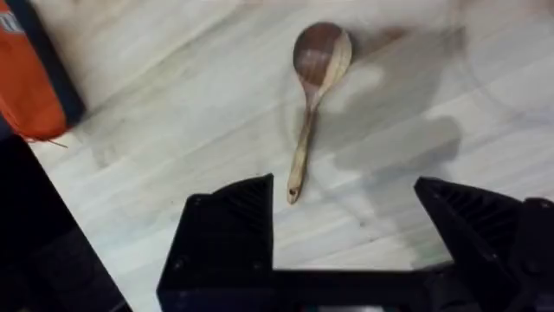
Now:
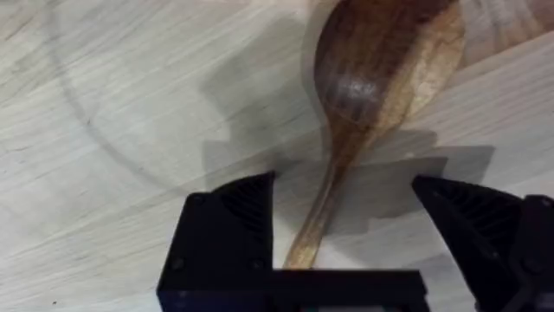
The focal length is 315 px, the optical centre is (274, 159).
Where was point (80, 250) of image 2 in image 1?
[190, 165]
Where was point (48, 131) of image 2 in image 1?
[188, 98]
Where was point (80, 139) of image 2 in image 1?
[200, 101]
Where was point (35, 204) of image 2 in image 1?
[176, 137]
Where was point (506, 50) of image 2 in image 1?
[379, 48]
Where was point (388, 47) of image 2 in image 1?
[322, 49]
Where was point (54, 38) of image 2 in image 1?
[198, 58]
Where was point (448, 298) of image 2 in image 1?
[395, 207]
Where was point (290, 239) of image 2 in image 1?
[292, 158]
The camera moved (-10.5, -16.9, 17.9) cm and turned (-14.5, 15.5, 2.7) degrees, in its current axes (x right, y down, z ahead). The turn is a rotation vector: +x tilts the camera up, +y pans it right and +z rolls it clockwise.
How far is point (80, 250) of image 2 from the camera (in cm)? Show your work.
Match in image 1: (190, 165)
Lens distortion: small
Corrected for the turn = (190, 165) rotated by (14.5, -15.5, -2.7) degrees = (83, 86)
Shift in y = 86 - 250 = -164 px
Pixels from centre = 86 - 159 = -73 px
Depth = (focal length * move down - pixels from centre * move ahead) / shift = (315 * (-16.9) - (-73) * 17.9) / (-164) = (-5323.5 - (-1306.7)) / (-164) = -4016.8 / (-164) = 24.5 cm
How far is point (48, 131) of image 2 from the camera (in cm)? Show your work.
Match in image 1: (188, 98)
Lens distortion: small
Corrected for the turn = (188, 98) rotated by (14.5, -15.5, -2.7) degrees = (66, 1)
Shift in y = 1 - 131 = -130 px
Pixels from centre = 1 - 159 = -158 px
Depth = (focal length * move down - pixels from centre * move ahead) / shift = (315 * (-16.9) - (-158) * 17.9) / (-130) = (-5323.5 - (-2828.2)) / (-130) = -2495.3 / (-130) = 19.2 cm
